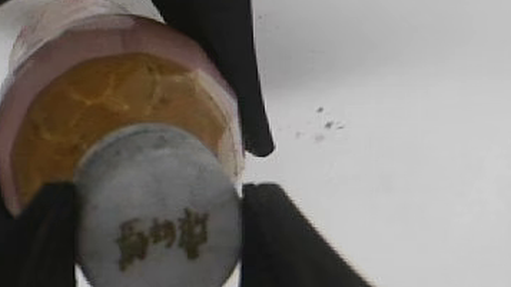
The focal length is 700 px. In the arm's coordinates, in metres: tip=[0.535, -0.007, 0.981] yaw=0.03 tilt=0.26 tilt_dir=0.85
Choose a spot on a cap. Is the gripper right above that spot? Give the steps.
Cap: at (161, 237)
Where the gripper would land: (161, 237)
Offset right in the image: about -0.002 m
Offset up in the image: about 0.003 m
Image right, in the arm's axes = (cos(yaw), sin(yaw)) = (cos(0.03), sin(0.03)) = (1.000, 0.030)
Image up, in the arm's axes = (-sin(yaw), cos(yaw)) = (-0.030, 1.000)
Move = offset right * image right + offset up * image up = -0.002 * (1.000, 0.030) + 0.003 * (-0.030, 1.000) = (-0.002, 0.003) m
New position = tip + move = (0.535, -0.007) + (-0.002, 0.003) = (0.533, -0.004) m
Length of the move = sqrt((-0.002)^2 + 0.003^2) = 0.004 m
Lined up (within 0.02 m)? 0.004 < 0.02, so yes
